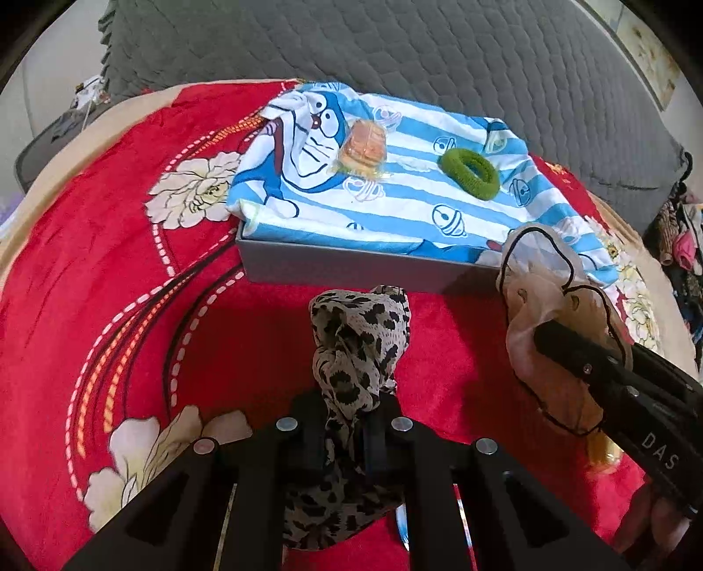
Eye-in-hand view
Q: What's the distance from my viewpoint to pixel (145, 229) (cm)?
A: Roughly 14.6 cm
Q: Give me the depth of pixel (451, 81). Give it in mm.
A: Roughly 401 mm
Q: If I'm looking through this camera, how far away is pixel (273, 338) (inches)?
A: Roughly 5.8 in
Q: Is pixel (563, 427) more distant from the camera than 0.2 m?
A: No
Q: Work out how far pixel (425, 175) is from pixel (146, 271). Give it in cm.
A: Roughly 26.5 cm
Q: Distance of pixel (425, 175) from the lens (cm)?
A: Roughly 25.5 cm
